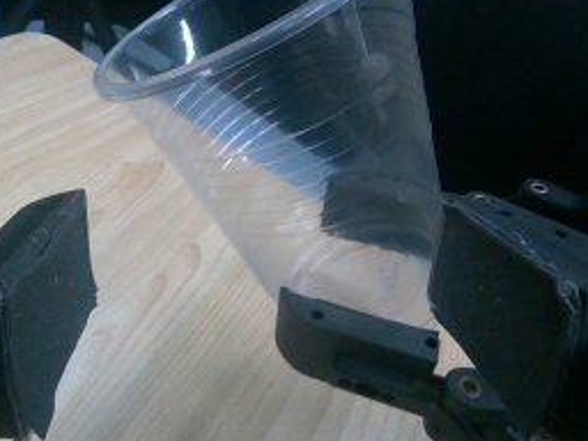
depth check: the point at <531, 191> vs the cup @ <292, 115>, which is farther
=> the point at <531, 191>
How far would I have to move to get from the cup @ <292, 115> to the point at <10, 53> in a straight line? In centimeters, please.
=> approximately 37.4 cm
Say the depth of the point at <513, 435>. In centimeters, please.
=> approximately 11.4 cm
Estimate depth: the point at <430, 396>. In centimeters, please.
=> approximately 12.2 cm
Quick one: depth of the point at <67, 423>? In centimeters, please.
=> approximately 20.5 cm
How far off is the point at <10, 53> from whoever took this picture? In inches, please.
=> approximately 14.4 in
